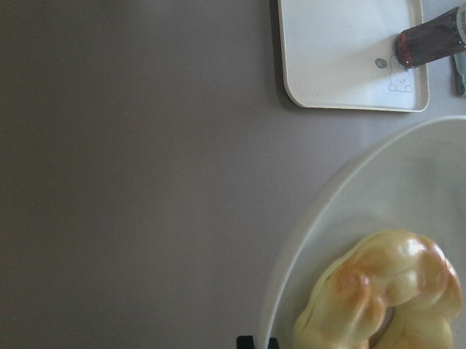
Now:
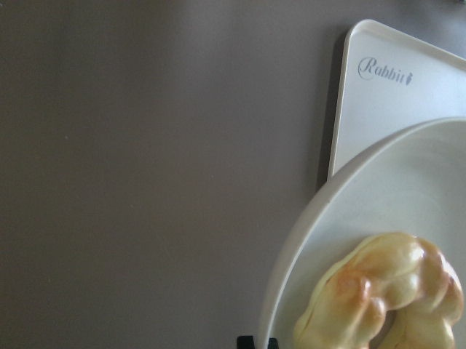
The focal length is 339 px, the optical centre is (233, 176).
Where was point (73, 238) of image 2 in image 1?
[85, 155]
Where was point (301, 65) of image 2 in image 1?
out of view
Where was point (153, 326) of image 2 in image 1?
[166, 225]
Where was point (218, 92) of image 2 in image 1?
[182, 24]
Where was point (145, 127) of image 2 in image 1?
[126, 58]
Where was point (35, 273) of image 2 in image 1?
[59, 187]
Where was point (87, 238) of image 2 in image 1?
[96, 154]
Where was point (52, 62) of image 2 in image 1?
[40, 9]
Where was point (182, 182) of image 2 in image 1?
[166, 101]
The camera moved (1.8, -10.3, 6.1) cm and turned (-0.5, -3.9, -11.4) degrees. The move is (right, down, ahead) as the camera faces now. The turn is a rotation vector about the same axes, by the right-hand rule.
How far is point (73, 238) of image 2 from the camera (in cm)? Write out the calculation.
Match in image 1: (85, 155)
Lens distortion: small
With the camera's turn undone = (85, 155) rotated by (0.5, 3.9, 11.4) degrees = (119, 127)
Disparity in y = 127 - 238 = -111 px
Pixels from centre = 127 - 176 = -49 px
Depth = (focal length * move down - pixels from centre * move ahead) / disparity = (339 * (-10.3) - (-49) * 6.1) / (-111) = (-3491.7 - (-298.9)) / (-111) = -3192.8 / (-111) = 28.8 cm
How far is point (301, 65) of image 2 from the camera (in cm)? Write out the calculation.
Match in image 1: out of view, so can't triangulate
Estimated depth: about 36.7 cm
